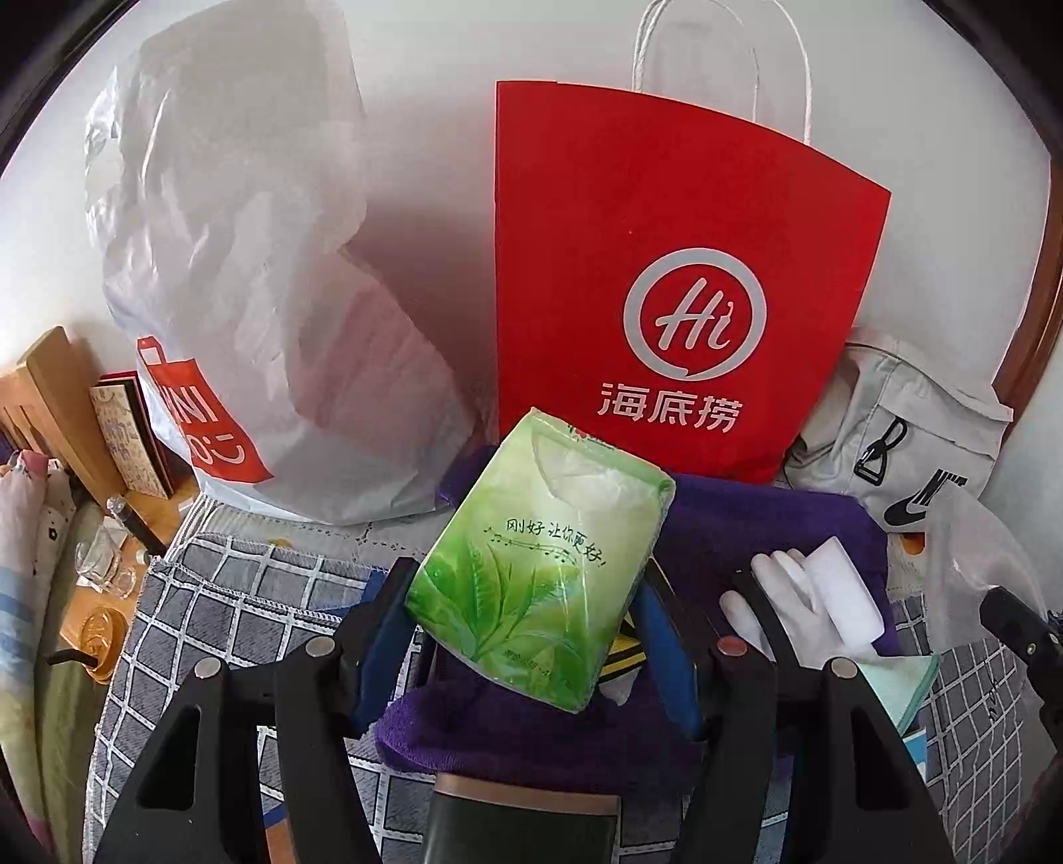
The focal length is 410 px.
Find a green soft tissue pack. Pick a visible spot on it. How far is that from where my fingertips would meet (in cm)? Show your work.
Where the fingertips would meet: pixel (524, 568), depth: about 13.1 cm
Green soft tissue pack: pixel (525, 586), depth: about 10.0 cm
Forward = object depth - fingertip depth = 10.0 - 13.1 = -3.1 cm
Right of the fingertips: about 0.0 cm
Down from the fingertips: about -0.4 cm
Total distance = sqrt(forward^2 + right^2 + down^2) = sqrt((-3.1)^2 + 0.0^2 + (-0.4)^2) = 3.1 cm
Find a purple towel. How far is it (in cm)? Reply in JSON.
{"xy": [463, 724], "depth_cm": 18.9}
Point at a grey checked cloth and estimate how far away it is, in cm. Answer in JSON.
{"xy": [230, 598], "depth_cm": 22.3}
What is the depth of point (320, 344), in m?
0.162
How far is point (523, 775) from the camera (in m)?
0.148
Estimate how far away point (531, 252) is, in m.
0.192
